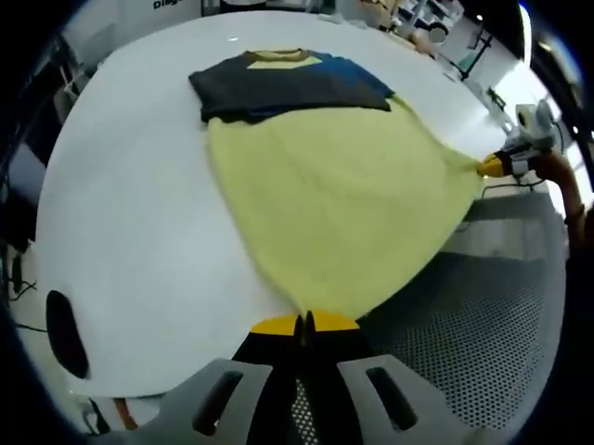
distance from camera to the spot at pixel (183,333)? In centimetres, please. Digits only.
11.5
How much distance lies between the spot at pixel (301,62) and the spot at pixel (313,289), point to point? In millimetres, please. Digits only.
369
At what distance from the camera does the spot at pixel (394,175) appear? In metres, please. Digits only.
0.181
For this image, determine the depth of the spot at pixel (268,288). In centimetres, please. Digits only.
14.3
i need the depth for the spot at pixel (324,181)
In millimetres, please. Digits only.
160
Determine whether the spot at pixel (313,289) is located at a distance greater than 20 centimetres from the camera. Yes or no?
No
